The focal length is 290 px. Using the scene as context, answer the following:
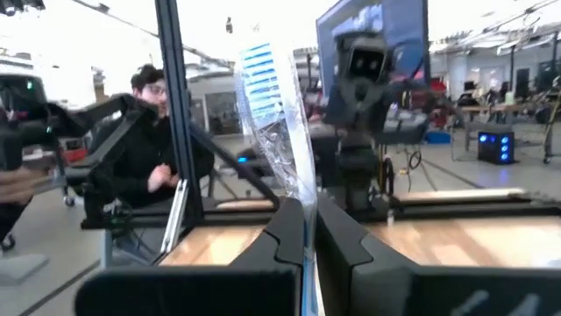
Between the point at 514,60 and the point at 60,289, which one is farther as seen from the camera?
the point at 514,60

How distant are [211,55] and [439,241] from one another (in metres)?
4.320

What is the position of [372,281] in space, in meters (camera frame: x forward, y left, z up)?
(0.050, -0.016, -0.022)

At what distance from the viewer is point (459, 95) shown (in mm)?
5012

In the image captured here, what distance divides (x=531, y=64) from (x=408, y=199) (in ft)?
18.597

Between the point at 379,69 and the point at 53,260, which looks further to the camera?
the point at 53,260

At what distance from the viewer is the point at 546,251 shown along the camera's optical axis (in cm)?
42.4

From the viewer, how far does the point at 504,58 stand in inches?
184.95

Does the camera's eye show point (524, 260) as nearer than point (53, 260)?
Yes

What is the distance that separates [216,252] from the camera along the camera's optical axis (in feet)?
1.665

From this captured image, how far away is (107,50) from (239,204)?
4.477m

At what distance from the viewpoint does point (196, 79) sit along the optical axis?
14.179ft

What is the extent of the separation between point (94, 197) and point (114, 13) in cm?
444.5

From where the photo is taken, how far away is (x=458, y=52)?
16.047 feet

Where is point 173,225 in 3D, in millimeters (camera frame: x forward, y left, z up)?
(555, 209, -129)

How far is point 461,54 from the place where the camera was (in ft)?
16.049

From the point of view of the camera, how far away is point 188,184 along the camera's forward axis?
0.610 meters

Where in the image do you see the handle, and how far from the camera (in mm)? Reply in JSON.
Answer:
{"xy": [304, 197], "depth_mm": 96}
